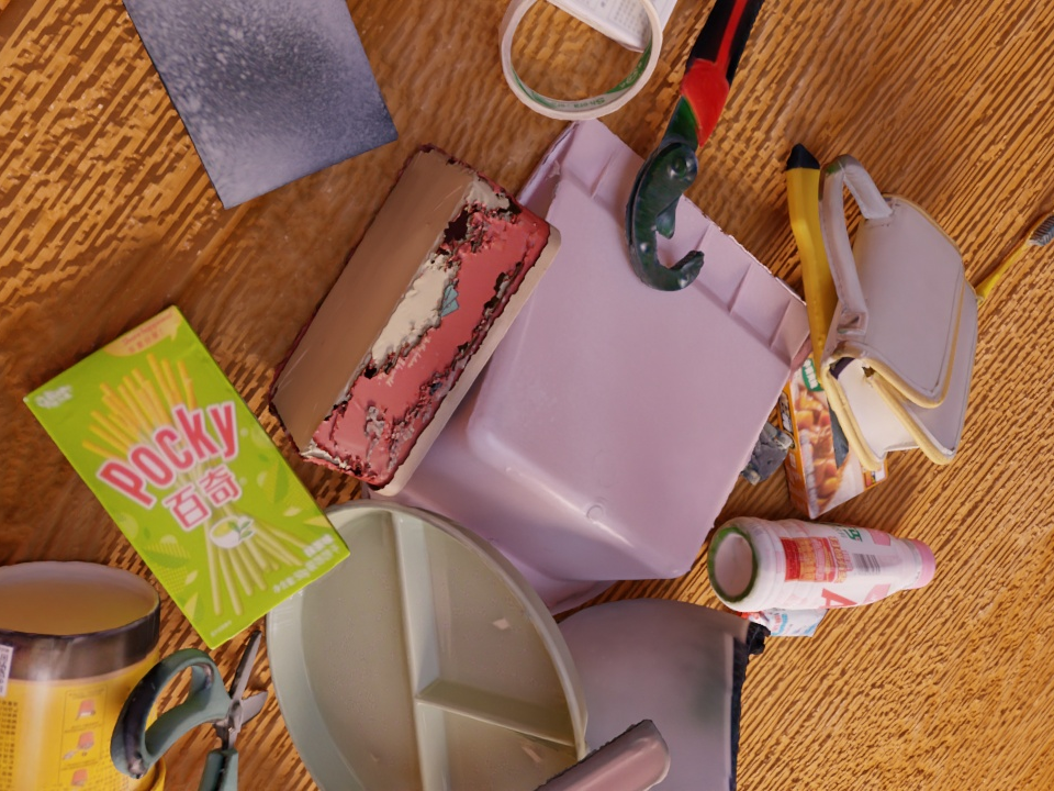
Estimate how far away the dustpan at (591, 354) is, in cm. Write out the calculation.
Edges: (697, 207), (509, 561)
Physical span ~ 24.7 cm
Span in pixels = sqrt((697 - 509)**2 + (561 - 207)**2) = 401 px
Focal length ~ 1010 px
Depth = focal length * physical span / span in pixels = 1010 * 24.7 / 401 = 62.2 cm
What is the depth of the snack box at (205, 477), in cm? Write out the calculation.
Edges: (95, 351), (277, 605)
Physical span ~ 15.9 cm
Span in pixels = sqrt((277 - 95)**2 + (605 - 351)**2) = 312 px
Depth = focal length * physical span / span in pixels = 1010 * 15.9 / 312 = 51.5 cm
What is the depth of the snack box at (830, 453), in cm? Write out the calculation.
Edges: (794, 372), (871, 487)
Physical span ~ 10.1 cm
Span in pixels = sqrt((871 - 794)**2 + (487 - 372)**2) = 138 px
Depth = focal length * physical span / span in pixels = 1010 * 10.1 / 138 = 73.9 cm
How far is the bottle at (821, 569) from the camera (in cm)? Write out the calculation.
Edges: (707, 564), (935, 564)
Physical span ~ 17.4 cm
Span in pixels = 935 - 707 = 228 px
Depth = focal length * physical span / span in pixels = 1010 * 17.4 / 228 = 77.1 cm
